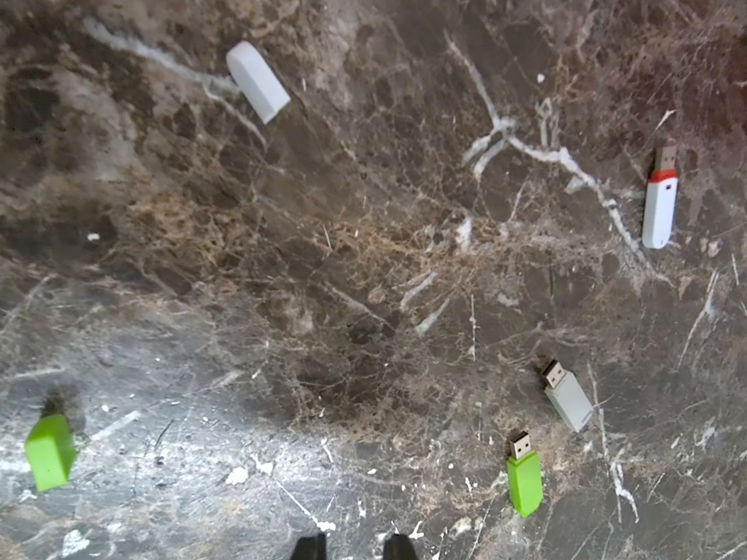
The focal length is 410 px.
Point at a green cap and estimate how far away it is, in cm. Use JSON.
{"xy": [50, 451], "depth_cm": 13.0}
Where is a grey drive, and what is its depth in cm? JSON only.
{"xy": [568, 399], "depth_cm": 25.0}
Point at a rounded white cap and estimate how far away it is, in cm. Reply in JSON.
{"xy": [256, 87], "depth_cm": 13.1}
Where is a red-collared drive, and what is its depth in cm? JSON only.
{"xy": [661, 205], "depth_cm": 24.2}
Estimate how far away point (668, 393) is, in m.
0.31
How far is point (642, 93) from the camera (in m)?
0.23
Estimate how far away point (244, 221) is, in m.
0.15
